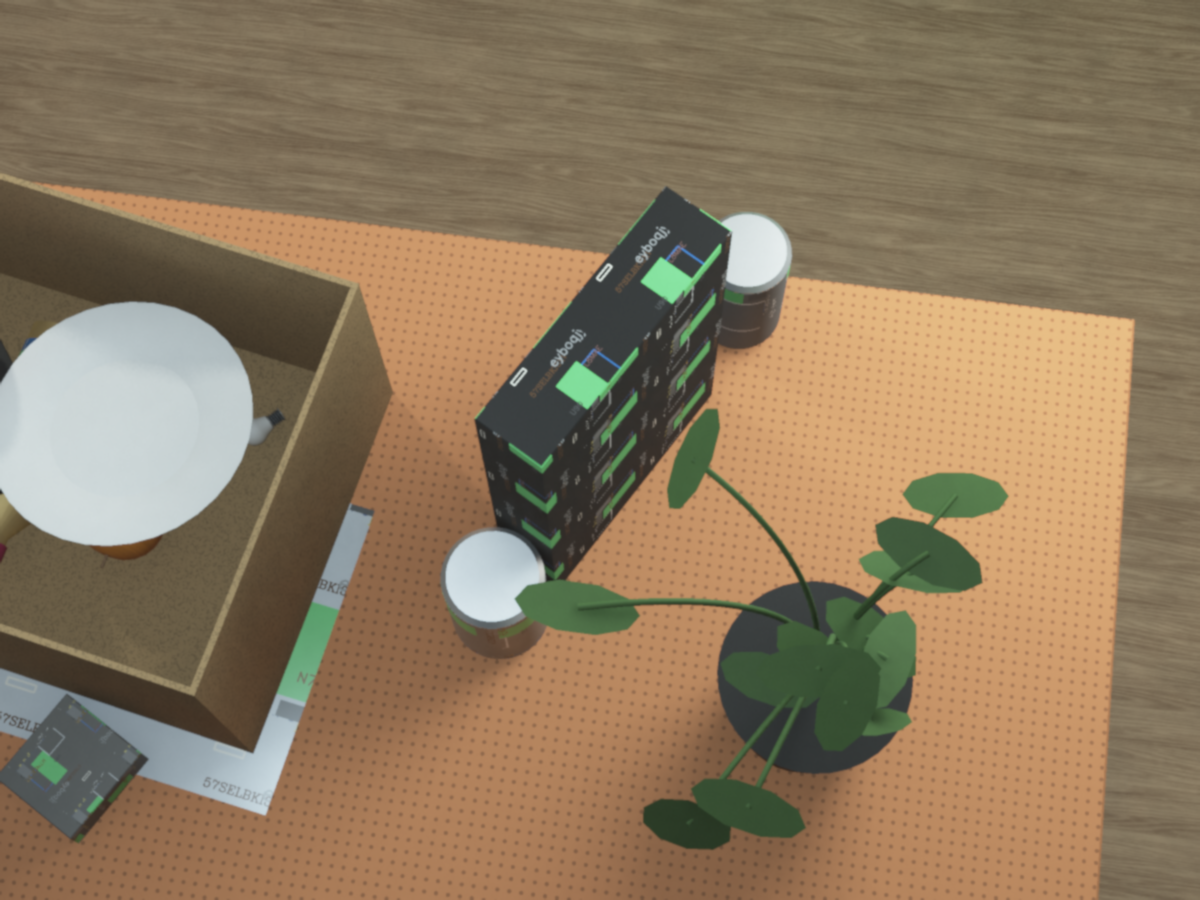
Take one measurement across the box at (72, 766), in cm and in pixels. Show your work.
Physical size ≈ 7.7 cm
Edges: (36, 811), (106, 726)
Size in the image = √((106 - 36)² + (811 - 726)²) = 110 px
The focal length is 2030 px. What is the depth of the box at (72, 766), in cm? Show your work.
Depth = focal length · physical size / size in the image = 2030 · 7.7 / 110 = 142.1 cm
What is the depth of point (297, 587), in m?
1.481
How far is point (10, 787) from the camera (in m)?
1.473
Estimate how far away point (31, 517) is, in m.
1.389
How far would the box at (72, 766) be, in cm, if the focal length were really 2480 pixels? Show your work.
Depth = focal length · physical size / size in the image = 2480 · 7.7 / 110 = 173.6 cm
